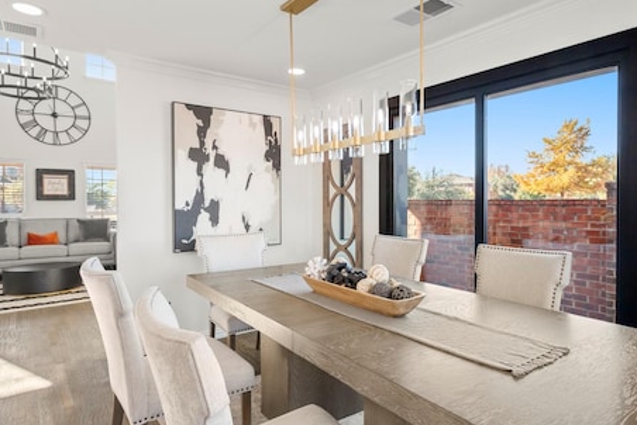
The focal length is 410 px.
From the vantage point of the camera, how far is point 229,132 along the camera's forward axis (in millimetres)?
4103

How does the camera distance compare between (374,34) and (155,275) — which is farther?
(155,275)

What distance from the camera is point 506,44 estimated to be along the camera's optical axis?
8.84 feet

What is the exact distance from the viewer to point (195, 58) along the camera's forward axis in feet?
11.8

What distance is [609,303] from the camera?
254cm

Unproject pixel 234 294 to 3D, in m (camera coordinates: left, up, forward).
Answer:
(0.44, -0.44, 2.23)

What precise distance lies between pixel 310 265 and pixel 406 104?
100 cm

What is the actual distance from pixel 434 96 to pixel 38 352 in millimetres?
3903

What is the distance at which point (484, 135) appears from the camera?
9.46 ft

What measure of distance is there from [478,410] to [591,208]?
2200 mm

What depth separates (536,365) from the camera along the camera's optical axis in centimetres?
116

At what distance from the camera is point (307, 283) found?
7.46ft

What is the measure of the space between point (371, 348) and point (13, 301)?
5674 mm

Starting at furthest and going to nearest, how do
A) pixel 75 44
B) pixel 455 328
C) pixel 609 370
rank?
pixel 75 44 > pixel 455 328 > pixel 609 370

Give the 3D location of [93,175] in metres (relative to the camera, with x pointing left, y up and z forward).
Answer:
(4.23, 0.71, 8.23)

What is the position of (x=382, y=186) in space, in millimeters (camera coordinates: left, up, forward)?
(-596, 239, 3741)

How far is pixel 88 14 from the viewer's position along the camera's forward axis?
109 inches

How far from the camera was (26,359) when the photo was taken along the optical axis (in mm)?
3512

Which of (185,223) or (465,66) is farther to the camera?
(185,223)

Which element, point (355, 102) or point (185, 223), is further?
point (185, 223)

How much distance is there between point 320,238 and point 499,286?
8.59 ft

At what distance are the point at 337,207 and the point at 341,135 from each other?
7.00ft

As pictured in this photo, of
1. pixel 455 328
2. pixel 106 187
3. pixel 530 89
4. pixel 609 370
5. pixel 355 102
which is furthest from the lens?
pixel 106 187
